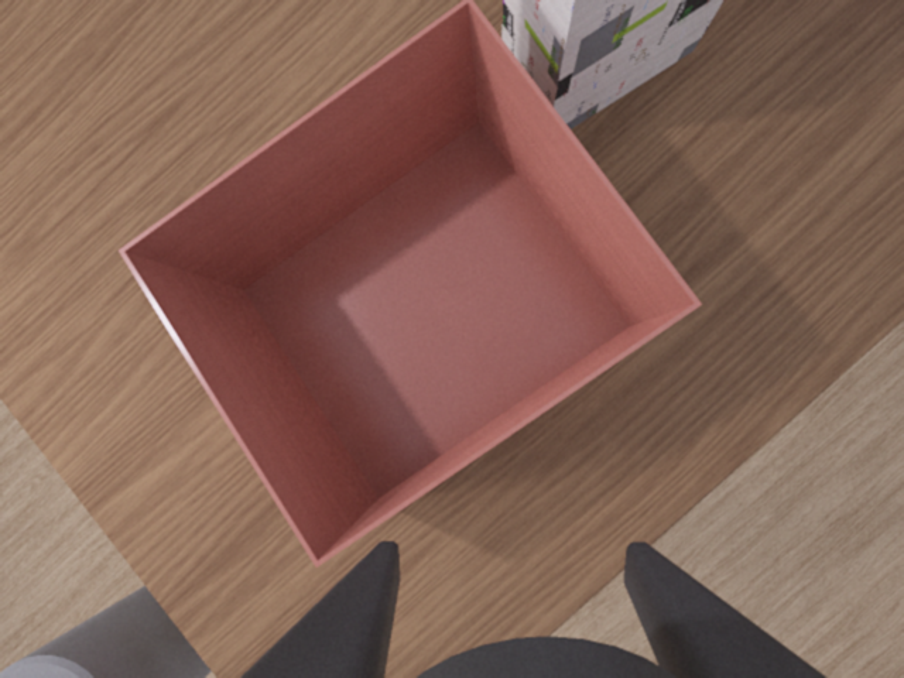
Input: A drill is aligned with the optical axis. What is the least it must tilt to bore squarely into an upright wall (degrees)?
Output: 84
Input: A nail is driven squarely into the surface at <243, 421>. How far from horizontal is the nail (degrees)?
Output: 0
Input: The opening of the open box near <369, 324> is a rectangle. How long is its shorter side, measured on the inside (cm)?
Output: 15.5
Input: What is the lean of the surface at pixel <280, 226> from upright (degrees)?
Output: 0
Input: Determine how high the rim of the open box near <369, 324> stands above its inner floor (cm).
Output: 10.9
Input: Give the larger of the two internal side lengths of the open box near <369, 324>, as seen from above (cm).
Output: 18.0
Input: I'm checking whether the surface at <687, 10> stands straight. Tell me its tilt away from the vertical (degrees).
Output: 0
